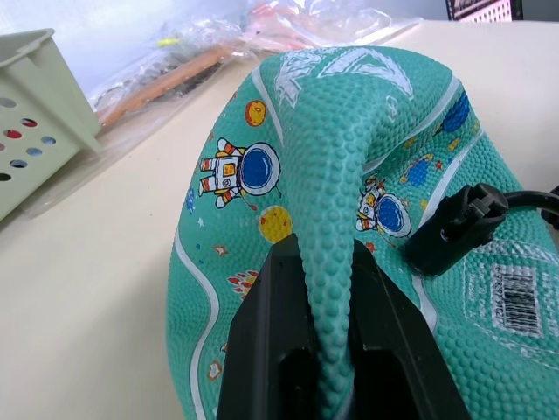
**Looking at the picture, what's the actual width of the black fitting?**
That'd be about 1.8 centimeters.

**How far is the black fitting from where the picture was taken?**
I'd say 11.3 centimeters.

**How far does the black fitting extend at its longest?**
It comes to about 3.8 centimeters.

